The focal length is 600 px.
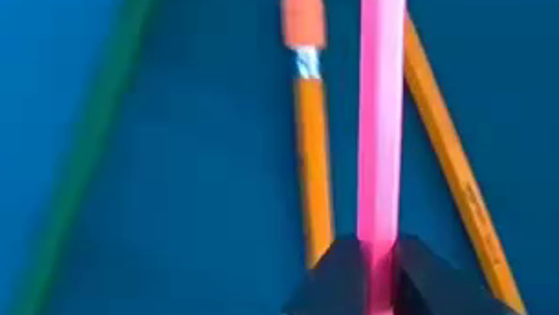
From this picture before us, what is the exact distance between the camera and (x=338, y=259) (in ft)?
0.307

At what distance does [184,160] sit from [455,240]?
3.30 inches

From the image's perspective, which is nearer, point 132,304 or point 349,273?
point 349,273

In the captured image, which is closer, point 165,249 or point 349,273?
point 349,273

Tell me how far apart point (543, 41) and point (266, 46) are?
0.079 meters

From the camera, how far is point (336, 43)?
0.165 meters

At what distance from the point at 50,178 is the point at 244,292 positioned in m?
0.063

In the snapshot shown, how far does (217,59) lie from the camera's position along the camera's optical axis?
164 mm

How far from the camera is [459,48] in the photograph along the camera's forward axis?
0.543 feet

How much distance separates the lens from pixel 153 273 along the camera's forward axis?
6.96 inches

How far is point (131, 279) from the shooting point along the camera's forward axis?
17.7cm

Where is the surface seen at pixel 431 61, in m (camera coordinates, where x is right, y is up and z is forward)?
(0.043, 0.027, 0.166)

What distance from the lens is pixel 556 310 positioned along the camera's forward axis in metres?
0.182

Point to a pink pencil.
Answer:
(380, 70)

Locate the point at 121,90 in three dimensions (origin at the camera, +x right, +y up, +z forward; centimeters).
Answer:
(-4.2, 1.8, 16.5)

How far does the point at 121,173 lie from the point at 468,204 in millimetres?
100

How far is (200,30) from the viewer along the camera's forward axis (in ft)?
0.533
